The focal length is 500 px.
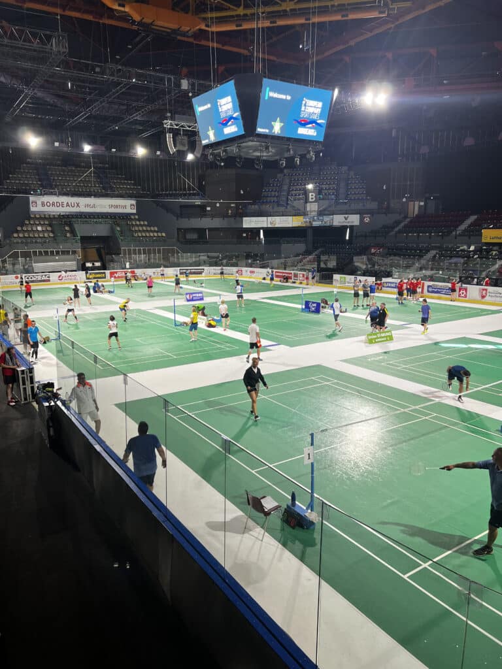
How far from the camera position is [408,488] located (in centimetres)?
950

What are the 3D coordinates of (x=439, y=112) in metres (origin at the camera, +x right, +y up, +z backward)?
(19.67, 23.21, -52.47)

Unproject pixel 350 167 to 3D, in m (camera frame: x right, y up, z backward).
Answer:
(11.79, 19.88, -59.91)

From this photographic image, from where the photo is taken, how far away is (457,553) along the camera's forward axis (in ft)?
24.7

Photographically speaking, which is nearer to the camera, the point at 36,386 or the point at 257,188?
the point at 36,386

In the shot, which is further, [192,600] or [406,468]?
[406,468]

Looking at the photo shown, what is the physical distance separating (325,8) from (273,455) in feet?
98.7

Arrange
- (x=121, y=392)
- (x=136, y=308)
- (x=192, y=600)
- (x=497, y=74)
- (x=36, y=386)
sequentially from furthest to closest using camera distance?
(x=497, y=74) → (x=136, y=308) → (x=36, y=386) → (x=121, y=392) → (x=192, y=600)

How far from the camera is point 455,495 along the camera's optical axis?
9273mm

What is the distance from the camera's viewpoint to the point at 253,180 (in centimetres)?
6219

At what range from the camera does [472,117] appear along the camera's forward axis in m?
50.6

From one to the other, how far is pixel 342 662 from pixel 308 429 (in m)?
7.67

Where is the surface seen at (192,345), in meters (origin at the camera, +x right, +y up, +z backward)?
(-2.57, -0.50, -22.08)

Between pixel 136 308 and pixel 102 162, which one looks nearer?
pixel 136 308

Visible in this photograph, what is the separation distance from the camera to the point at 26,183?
55.3 metres

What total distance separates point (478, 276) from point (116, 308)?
2612 centimetres

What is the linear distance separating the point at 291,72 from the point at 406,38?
10117mm

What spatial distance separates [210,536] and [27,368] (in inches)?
372

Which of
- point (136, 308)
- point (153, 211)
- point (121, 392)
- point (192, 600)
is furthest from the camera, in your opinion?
point (153, 211)

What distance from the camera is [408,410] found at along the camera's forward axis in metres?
13.7

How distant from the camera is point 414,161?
54.1 metres

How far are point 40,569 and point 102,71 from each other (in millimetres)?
37004

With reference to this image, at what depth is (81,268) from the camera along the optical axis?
54.7 meters
